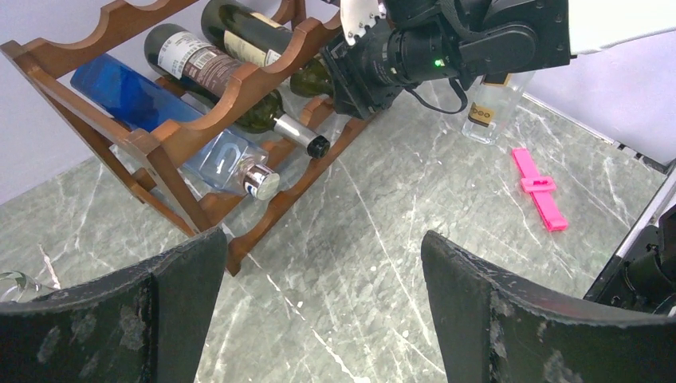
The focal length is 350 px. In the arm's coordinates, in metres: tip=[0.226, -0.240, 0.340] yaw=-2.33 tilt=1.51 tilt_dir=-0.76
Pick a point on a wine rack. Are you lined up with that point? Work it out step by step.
Wine rack: pixel (43, 59)
Going straight down, the gripper lands at: (328, 364)
Error right in the picture ≈ -0.298 m
Error up in the picture ≈ 0.241 m
Picture right, in the arm's axes = (cos(yaw), sin(yaw)) = (cos(-2.33), sin(-2.33)) = (-0.688, -0.725)
Picture up, in the arm's axes = (-sin(yaw), cos(yaw)) = (0.725, -0.688)
Move = error right × picture right + error up × picture up = -0.298 × (-0.688, -0.725) + 0.241 × (0.725, -0.688) = (0.380, 0.050) m
New position = tip + move = (0.226, -0.240) + (0.380, 0.050) = (0.606, -0.190) m
Distance to move = √(0.380² + 0.050²) = 0.383 m
Lined up (within 0.02 m)? 0.383 ≥ 0.02, so no
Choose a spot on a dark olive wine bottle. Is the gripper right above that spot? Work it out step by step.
Dark olive wine bottle: pixel (237, 29)
Going straight down, the gripper lands at: (328, 364)
Error right in the picture ≈ -0.137 m
Error up in the picture ≈ 0.400 m
Picture right, in the arm's axes = (cos(yaw), sin(yaw)) = (cos(-2.33), sin(-2.33)) = (-0.688, -0.725)
Picture up, in the arm's axes = (-sin(yaw), cos(yaw)) = (0.725, -0.688)
Move = error right × picture right + error up × picture up = -0.137 × (-0.688, -0.725) + 0.400 × (0.725, -0.688) = (0.384, -0.176) m
New position = tip + move = (0.226, -0.240) + (0.384, -0.176) = (0.610, -0.416) m
Distance to move = √(0.384² + (-0.176)²) = 0.422 m
Lined up (within 0.02 m)? 0.422 ≥ 0.02, so no
